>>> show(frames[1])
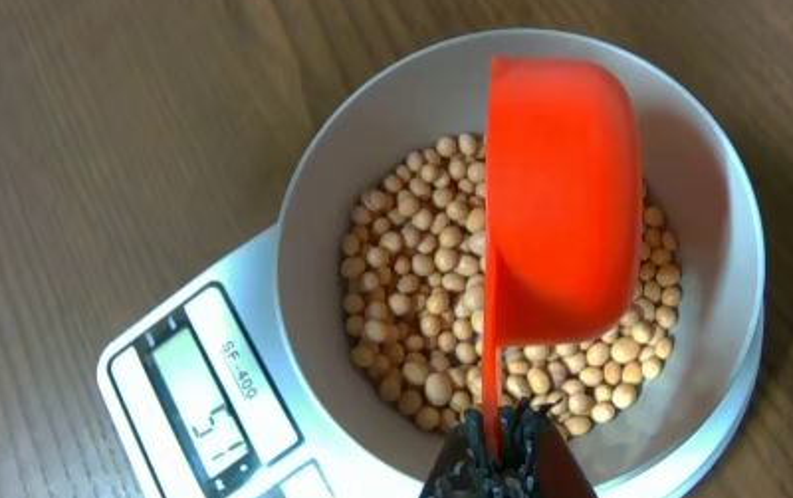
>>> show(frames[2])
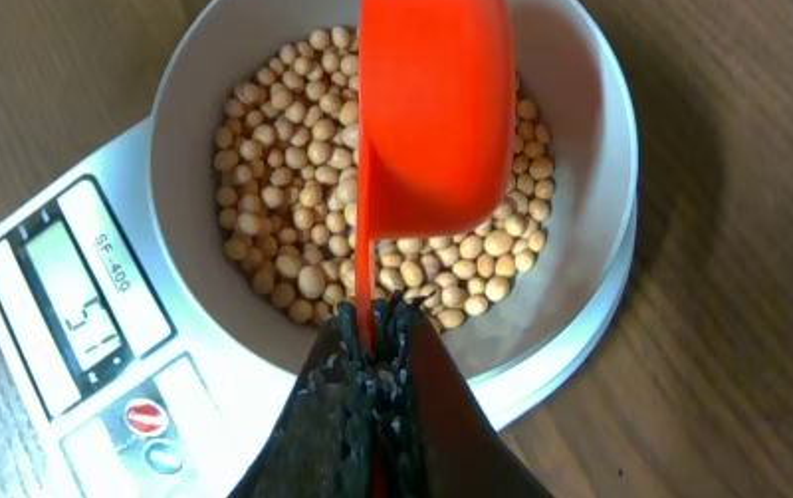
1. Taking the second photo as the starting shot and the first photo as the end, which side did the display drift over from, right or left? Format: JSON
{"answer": "left"}
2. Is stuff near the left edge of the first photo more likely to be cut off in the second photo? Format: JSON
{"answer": "yes"}
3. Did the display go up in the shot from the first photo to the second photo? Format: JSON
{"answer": "yes"}
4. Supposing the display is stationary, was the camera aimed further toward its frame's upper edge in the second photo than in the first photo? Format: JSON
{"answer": "no"}
